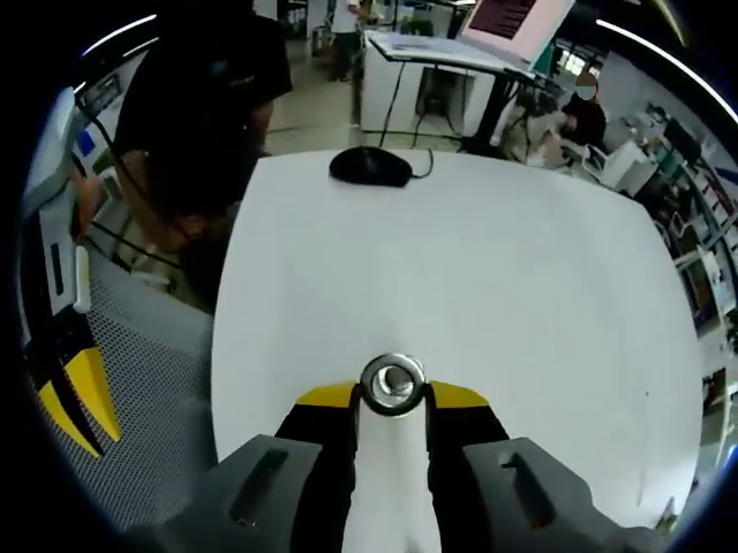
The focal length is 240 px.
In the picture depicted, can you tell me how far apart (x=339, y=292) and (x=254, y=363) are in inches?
4.41

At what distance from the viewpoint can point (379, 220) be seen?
0.950 feet

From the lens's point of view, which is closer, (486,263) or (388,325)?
(388,325)

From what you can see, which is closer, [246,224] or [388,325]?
[388,325]

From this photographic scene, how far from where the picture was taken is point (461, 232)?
29.3 cm

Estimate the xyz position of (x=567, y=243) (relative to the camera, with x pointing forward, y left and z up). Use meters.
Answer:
(0.310, -0.300, 0.052)

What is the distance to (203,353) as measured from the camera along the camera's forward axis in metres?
0.195

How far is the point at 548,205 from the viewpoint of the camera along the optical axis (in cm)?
35.0

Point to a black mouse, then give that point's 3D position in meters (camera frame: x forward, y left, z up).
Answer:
(370, 166), at (0.303, 0.016, 0.146)

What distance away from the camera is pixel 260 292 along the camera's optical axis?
0.761 feet

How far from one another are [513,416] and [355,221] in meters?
0.281

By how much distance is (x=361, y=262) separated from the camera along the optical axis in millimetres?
259

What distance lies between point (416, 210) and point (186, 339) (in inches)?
12.12

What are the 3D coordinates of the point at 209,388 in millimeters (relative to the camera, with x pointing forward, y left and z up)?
(187, 183, -120)

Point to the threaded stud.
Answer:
(392, 380)

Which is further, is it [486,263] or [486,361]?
[486,263]

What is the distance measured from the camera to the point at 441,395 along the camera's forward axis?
0.092 metres

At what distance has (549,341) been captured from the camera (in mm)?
229

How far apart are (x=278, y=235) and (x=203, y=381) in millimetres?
190
